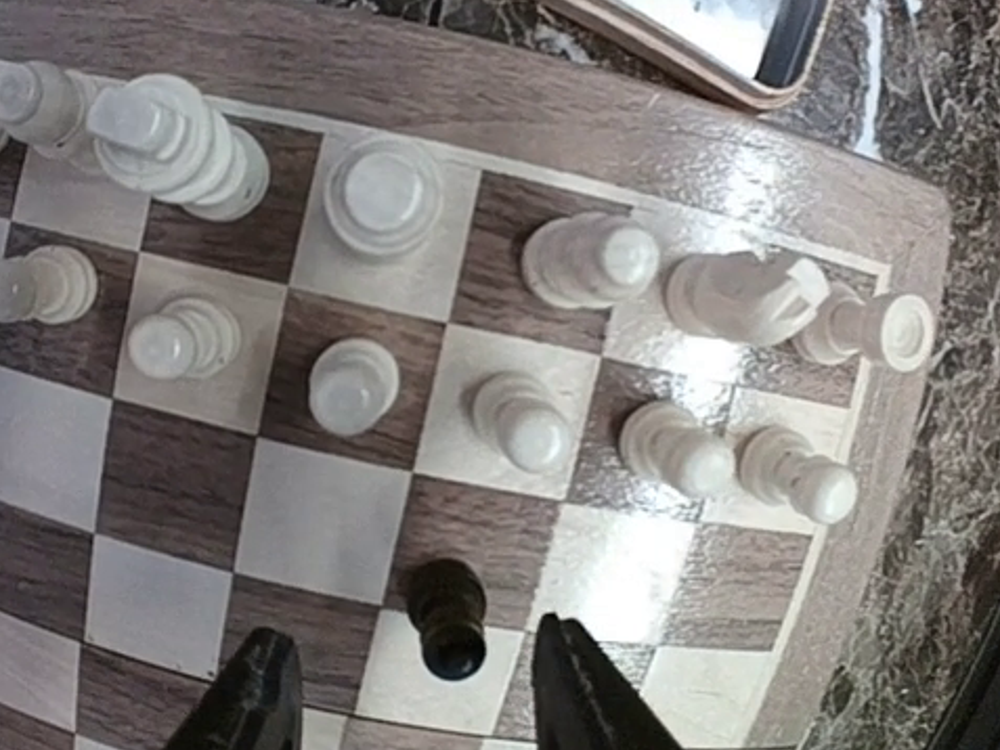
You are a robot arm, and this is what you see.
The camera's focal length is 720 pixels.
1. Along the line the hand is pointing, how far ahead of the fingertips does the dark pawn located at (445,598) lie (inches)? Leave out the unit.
1.0
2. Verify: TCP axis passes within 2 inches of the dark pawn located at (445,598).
Yes
